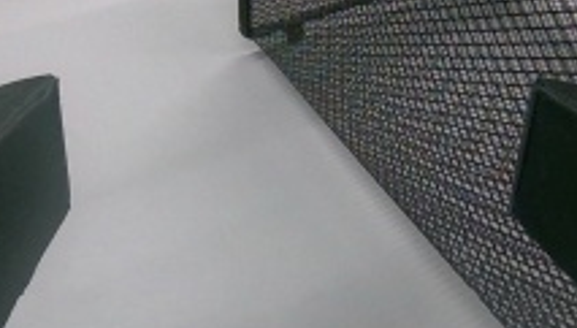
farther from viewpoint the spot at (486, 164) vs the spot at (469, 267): the spot at (486, 164)
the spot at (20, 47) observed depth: 30.6 centimeters
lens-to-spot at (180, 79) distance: 29.1 centimeters
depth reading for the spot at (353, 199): 24.0 centimeters
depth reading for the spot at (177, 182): 24.2 centimeters
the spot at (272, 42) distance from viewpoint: 29.9 centimeters
